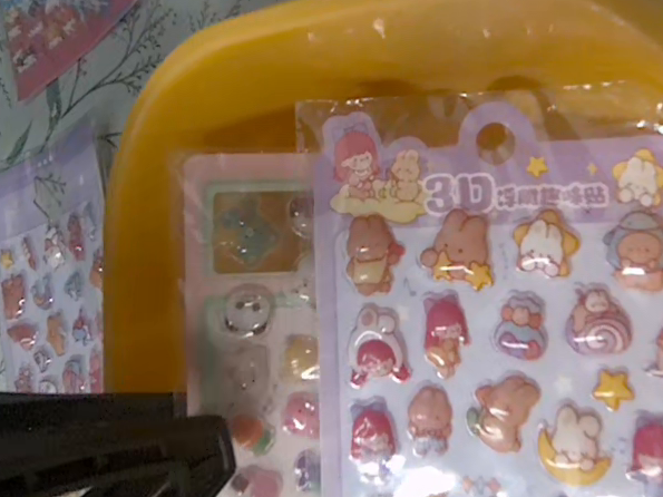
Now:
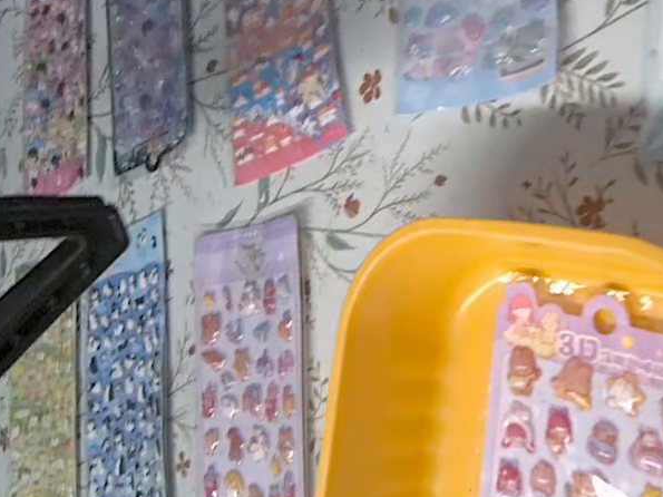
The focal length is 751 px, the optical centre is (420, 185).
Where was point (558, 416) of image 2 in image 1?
[442, 308]
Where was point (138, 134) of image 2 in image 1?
out of view
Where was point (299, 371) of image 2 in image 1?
hidden
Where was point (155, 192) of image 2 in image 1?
out of view
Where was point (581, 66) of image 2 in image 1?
out of view
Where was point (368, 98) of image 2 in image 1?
out of view
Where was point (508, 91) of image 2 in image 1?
out of view
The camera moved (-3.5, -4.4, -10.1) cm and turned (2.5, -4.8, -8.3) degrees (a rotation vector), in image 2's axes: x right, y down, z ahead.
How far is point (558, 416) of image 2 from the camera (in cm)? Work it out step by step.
In image 1: (442, 308)
Lens distortion: small, but non-square pixels can throw off triangulation
Depth by eye ≈ 30.2 cm
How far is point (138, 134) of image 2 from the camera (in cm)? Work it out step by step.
In image 1: out of view, so can't triangulate
Depth by eye ≈ 53.2 cm
